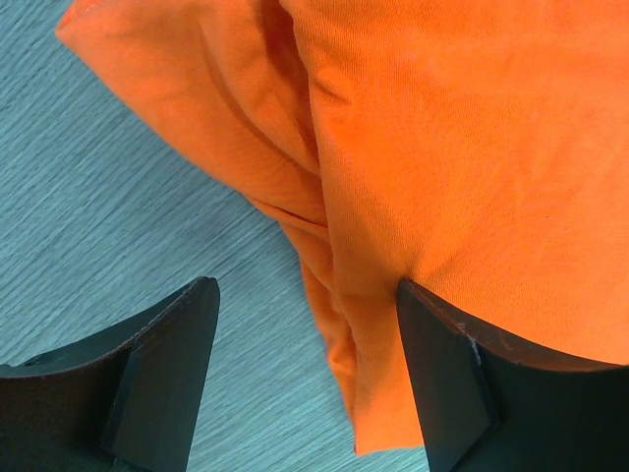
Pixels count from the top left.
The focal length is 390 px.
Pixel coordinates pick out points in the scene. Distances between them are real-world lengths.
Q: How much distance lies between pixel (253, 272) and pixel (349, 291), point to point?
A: 4.8 cm
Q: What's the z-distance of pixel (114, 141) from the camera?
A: 16.0 cm
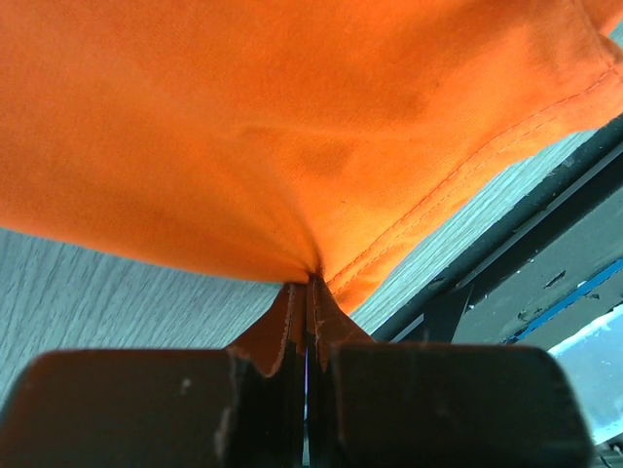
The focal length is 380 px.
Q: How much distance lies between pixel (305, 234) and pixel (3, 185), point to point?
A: 8.3 cm
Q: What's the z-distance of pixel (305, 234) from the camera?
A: 12.8 cm
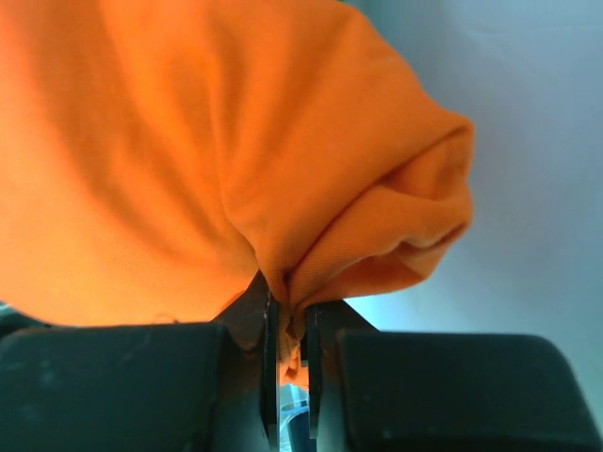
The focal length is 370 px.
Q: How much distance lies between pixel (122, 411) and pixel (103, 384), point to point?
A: 0.3 cm
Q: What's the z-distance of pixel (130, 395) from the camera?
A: 3.1 cm
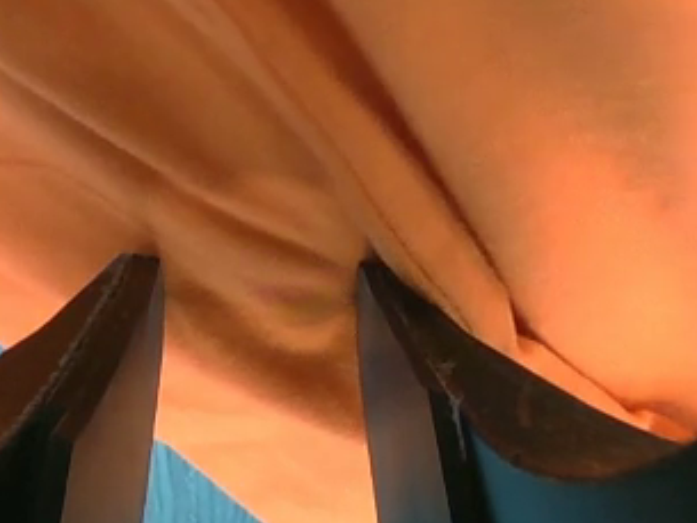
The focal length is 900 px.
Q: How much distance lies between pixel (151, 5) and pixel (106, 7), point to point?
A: 0.7 cm
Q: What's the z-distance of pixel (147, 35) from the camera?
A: 11.3 cm
